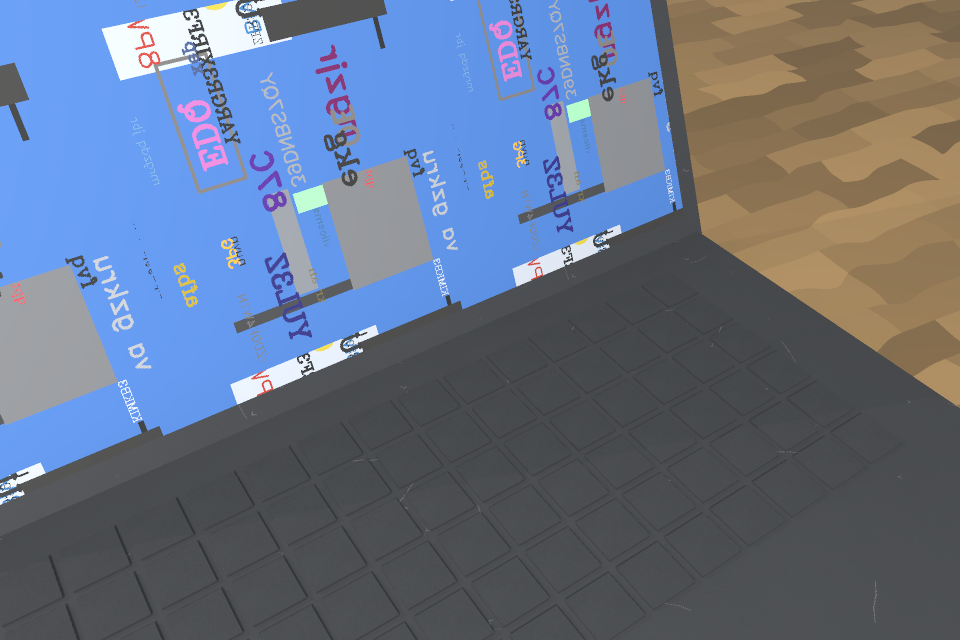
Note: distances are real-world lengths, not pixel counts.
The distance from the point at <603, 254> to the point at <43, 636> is 23.8 cm.
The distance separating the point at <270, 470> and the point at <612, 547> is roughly 11.0 cm.
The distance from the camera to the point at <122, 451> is 27.4 cm.
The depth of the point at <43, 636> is 23.5 cm.
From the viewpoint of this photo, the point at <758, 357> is 32.2 cm away.
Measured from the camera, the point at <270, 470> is 27.9 cm away.
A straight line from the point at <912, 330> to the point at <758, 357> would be 7.9 cm long.
